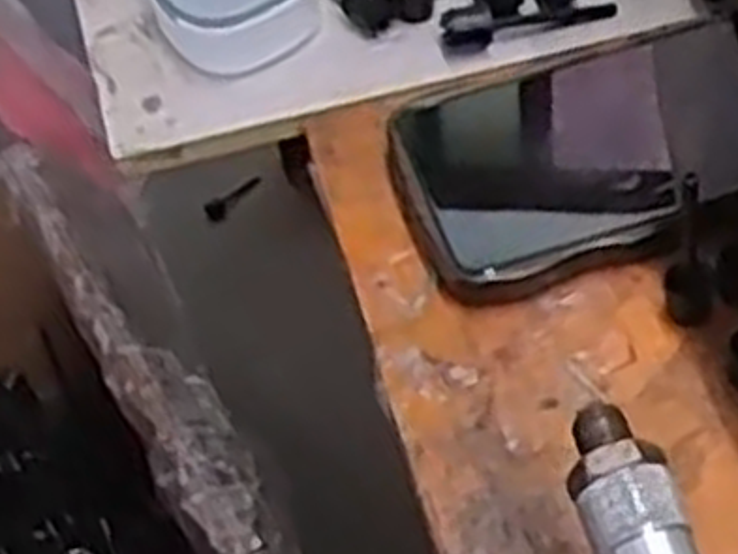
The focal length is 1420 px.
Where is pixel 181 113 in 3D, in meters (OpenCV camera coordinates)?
(-0.063, -0.055, 0.492)

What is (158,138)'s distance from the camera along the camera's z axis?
49.2 centimetres

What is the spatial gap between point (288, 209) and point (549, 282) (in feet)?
3.096

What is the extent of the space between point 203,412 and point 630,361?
381 millimetres

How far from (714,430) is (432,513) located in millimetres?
85

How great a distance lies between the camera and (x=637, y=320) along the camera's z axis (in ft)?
1.395

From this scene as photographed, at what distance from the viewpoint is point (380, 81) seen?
502mm

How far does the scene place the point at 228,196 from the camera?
135.7 cm

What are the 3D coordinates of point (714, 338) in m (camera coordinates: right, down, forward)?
(0.104, 0.019, 0.419)

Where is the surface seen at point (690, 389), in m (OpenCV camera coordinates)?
(0.095, 0.033, 0.411)

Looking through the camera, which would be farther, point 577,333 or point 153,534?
point 153,534

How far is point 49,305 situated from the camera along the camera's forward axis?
938mm

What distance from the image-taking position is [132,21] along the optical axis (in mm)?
521

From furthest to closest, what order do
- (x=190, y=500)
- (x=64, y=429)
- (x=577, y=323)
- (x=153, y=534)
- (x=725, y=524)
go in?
(x=64, y=429) > (x=153, y=534) > (x=190, y=500) > (x=577, y=323) > (x=725, y=524)

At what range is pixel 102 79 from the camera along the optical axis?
1.669ft

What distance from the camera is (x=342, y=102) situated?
0.495 metres

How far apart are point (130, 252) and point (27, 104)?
27.6 centimetres

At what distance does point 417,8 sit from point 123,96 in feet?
0.350

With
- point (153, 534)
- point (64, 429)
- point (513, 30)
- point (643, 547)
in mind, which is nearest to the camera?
point (643, 547)

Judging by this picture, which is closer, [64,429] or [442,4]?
[442,4]

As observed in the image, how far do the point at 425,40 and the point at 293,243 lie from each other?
2.880 ft

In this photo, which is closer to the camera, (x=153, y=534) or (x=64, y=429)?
(x=153, y=534)

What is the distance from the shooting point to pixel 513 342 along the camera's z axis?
1.403 feet
